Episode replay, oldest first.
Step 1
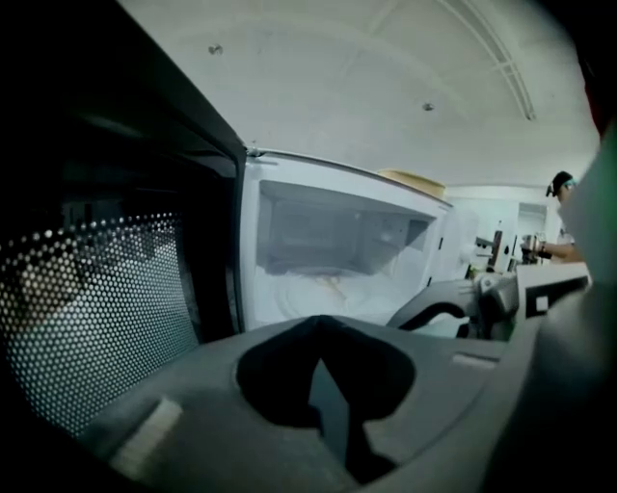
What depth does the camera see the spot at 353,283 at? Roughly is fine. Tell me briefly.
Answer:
About 329 mm.
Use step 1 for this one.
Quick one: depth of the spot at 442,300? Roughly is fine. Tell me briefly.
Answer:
Somewhere near 110 mm.
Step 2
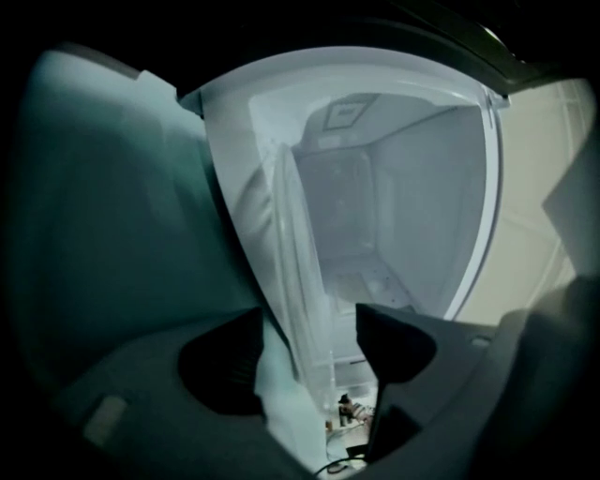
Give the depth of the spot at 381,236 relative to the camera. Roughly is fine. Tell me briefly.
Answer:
Estimated at 326 mm.
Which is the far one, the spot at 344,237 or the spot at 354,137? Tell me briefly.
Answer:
The spot at 344,237 lies farther out.
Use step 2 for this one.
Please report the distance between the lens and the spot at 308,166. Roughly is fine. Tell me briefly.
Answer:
I'd say 311 mm.
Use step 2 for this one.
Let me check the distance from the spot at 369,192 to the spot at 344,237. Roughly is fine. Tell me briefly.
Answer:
That's roughly 131 mm.
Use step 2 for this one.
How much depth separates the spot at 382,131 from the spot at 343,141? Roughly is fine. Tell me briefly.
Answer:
The spot at 343,141 is 66 mm farther back.
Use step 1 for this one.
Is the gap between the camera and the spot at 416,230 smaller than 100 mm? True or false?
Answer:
false
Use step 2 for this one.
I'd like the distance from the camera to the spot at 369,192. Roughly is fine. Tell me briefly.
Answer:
That's 319 mm.
